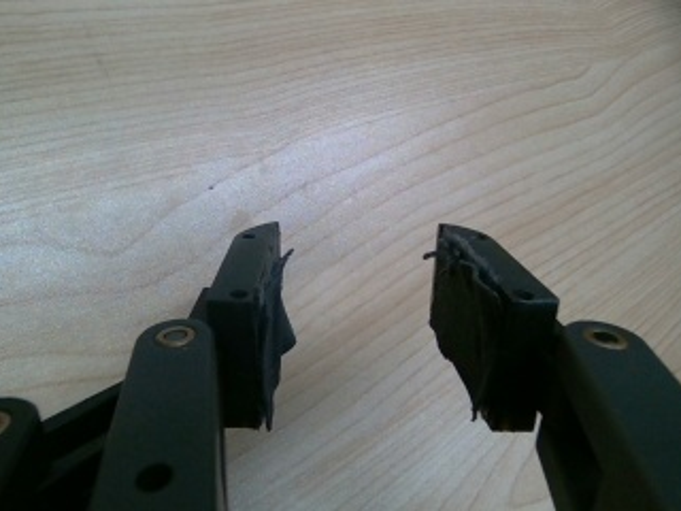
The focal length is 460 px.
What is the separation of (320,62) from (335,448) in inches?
4.71

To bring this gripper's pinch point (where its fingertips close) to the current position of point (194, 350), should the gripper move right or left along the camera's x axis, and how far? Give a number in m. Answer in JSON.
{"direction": "left", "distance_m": 0.025}

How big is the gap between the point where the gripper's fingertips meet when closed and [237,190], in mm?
43

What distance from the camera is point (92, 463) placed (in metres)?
0.060

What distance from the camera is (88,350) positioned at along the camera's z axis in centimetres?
10.6

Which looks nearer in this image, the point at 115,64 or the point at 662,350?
the point at 115,64

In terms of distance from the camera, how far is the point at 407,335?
5.74 inches

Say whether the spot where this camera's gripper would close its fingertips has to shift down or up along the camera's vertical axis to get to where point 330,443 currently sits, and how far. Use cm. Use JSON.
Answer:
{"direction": "down", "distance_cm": 5.0}

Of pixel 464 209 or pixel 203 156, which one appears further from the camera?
pixel 464 209

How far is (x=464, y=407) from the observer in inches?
5.90

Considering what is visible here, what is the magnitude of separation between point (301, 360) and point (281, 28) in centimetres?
10.5

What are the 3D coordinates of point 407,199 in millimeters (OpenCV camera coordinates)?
(22, -19, 157)

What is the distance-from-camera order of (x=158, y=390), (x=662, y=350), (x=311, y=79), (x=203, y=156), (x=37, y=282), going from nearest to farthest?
(x=158, y=390)
(x=37, y=282)
(x=203, y=156)
(x=311, y=79)
(x=662, y=350)

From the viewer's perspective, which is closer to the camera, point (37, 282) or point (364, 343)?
point (37, 282)

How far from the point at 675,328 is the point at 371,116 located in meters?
0.163

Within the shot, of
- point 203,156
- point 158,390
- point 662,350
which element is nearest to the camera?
point 158,390

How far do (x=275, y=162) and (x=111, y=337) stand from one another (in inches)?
2.61

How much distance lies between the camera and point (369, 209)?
14.9cm

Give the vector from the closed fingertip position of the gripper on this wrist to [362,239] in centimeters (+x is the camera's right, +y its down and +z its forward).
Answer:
(0.4, -0.7, 3.4)

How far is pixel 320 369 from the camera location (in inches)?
5.14

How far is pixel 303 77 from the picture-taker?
14.8 cm

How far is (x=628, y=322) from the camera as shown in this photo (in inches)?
7.64

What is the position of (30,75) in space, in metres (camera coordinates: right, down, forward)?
(-0.079, -0.046, 0.112)

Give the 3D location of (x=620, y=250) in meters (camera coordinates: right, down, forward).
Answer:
(0.118, -0.002, 0.201)

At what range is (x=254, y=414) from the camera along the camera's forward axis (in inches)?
3.06

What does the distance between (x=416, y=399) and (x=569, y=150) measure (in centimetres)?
12.9

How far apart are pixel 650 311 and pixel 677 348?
0.83 inches
